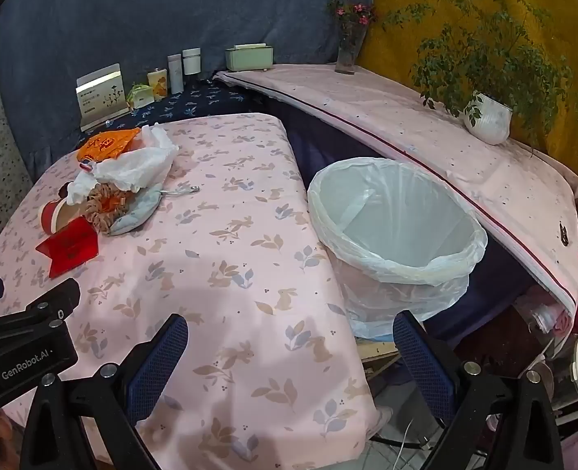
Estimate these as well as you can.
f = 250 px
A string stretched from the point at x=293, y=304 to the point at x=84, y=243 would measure 0.293 m.
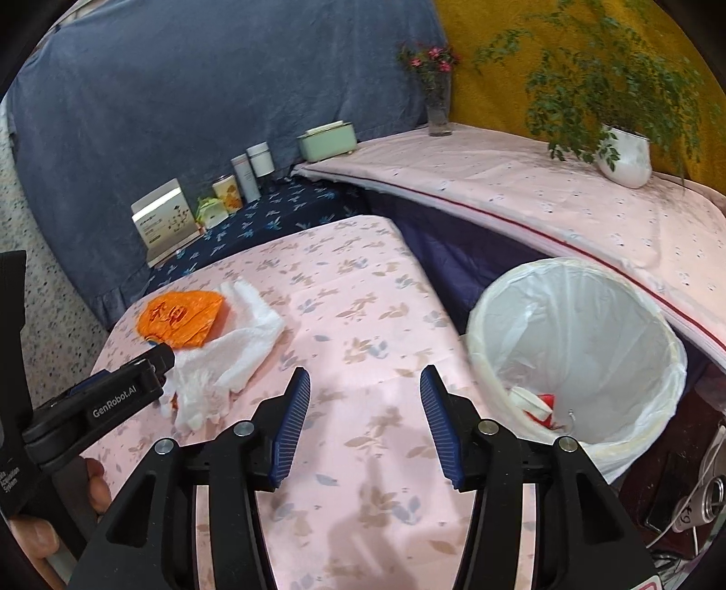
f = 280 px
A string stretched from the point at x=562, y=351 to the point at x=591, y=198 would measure 0.299 m.
